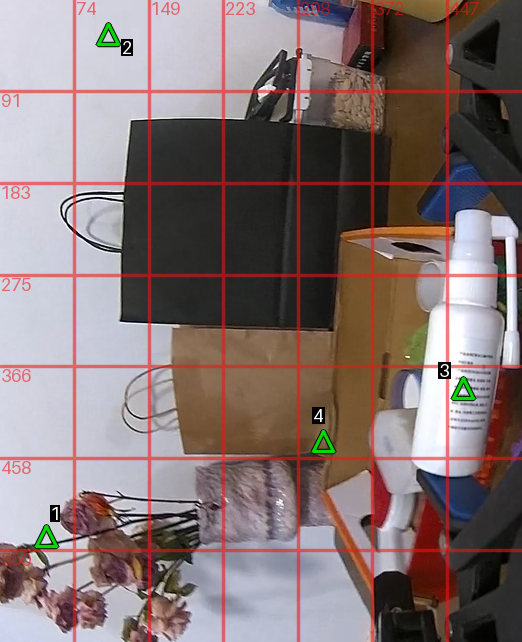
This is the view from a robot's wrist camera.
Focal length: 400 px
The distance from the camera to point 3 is 106 millimeters.
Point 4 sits 577 millimeters from the camera.
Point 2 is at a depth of 486 millimeters.
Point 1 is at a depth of 613 millimeters.
